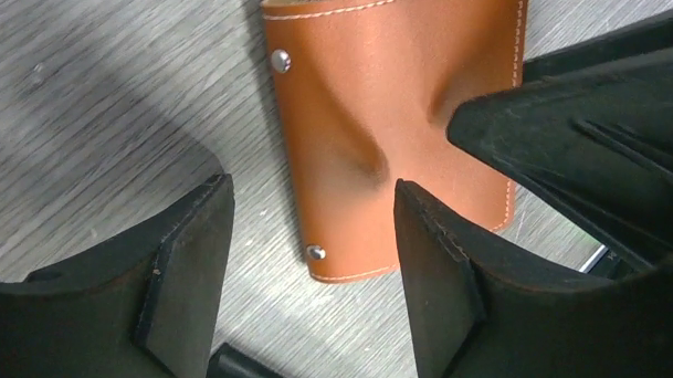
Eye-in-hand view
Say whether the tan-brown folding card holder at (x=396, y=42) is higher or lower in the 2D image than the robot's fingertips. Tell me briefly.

The tan-brown folding card holder at (x=396, y=42) is higher in the 2D image.

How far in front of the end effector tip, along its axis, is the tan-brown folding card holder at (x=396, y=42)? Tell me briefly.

Roughly 2.4 cm.

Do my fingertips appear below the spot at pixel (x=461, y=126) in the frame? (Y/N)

Y.

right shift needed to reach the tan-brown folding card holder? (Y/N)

Y

